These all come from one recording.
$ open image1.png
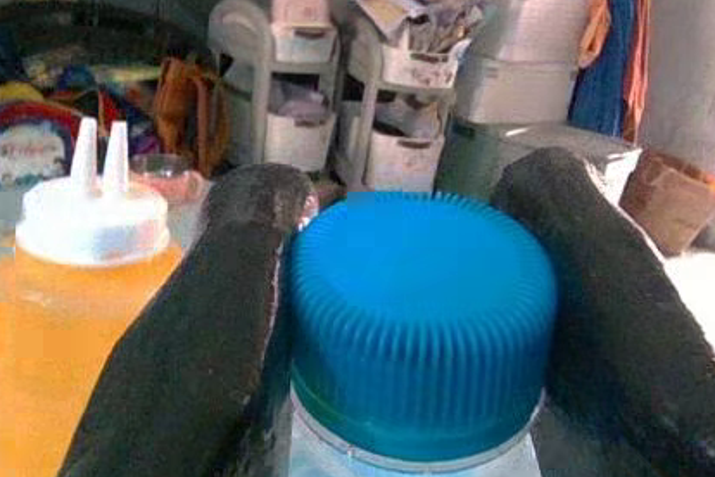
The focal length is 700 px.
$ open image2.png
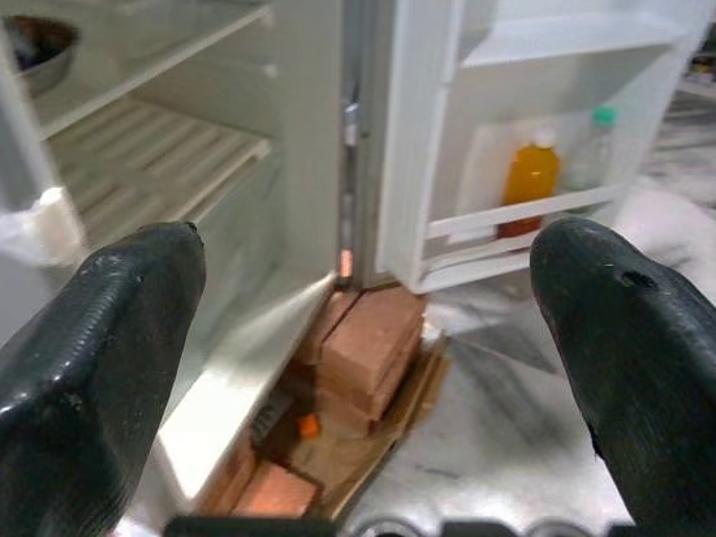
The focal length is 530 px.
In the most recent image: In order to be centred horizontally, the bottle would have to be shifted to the left.
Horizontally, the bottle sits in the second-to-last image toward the left.
